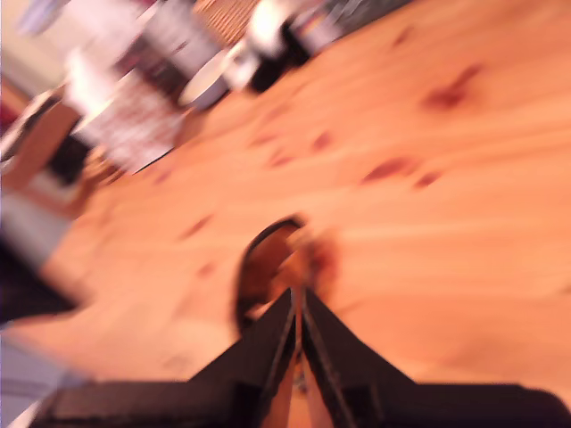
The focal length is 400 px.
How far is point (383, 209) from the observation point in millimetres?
309

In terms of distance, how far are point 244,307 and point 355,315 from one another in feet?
0.290

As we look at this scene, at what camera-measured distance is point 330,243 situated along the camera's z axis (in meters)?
0.326

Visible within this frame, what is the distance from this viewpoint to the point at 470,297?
22.9cm

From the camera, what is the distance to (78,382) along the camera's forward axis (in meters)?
0.467

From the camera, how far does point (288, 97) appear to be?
20.98 inches

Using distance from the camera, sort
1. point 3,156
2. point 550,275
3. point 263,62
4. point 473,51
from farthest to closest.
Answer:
point 3,156 → point 263,62 → point 473,51 → point 550,275

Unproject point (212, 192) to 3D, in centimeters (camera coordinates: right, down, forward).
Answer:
(-10.2, -3.1, 52.2)

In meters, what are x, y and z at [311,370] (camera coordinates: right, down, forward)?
(0.005, 0.039, 0.104)

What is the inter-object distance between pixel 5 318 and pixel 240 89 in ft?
1.679

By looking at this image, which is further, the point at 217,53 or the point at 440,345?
the point at 217,53

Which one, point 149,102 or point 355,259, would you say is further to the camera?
point 149,102

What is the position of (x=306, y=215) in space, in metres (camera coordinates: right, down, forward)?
(0.014, -0.001, 0.367)

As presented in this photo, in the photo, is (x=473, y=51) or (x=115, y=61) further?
(x=115, y=61)

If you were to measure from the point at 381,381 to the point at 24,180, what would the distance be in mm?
1011

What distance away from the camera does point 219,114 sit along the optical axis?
26.35 inches

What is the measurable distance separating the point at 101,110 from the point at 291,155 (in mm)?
397

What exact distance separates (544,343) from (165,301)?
0.361 meters

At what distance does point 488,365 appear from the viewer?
20.4 cm

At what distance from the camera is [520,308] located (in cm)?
20.8

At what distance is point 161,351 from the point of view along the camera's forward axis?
1.293 feet

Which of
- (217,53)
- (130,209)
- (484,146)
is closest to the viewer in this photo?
(484,146)

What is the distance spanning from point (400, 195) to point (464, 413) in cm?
26.4
